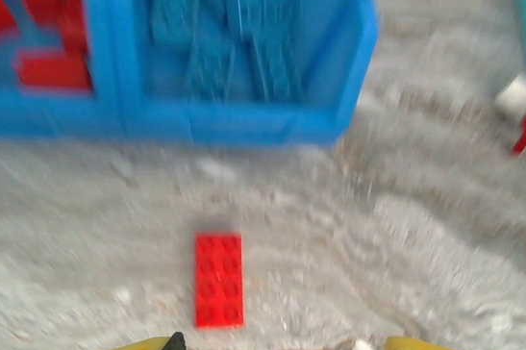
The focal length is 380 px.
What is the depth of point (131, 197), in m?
0.274
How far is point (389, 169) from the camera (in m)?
0.337
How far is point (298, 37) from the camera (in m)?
0.322
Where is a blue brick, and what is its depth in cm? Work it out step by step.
Pixel: (174, 12)
Opposite edges: (152, 12), (197, 18)
Apparent span = √((197 − 152)² + (18 − 12)²) = 45 px
Physical span ≈ 3.4 cm
Depth = focal length × physical span ÷ apparent span = 380 × 3.4 ÷ 45 = 28.7 cm
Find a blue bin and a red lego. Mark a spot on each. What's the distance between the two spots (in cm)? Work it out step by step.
Blue bin: pixel (166, 105), depth ≈ 23.9 cm
Red lego: pixel (217, 249), depth ≈ 26.3 cm
Gap across the image ≈ 9.8 cm
Depth gap = 26.3 − 23.9 = 2.4 cm
Straight-line distance = √(gap across the image² + depth gap²) = √(9.8² + 2.4²) = 10.1 cm
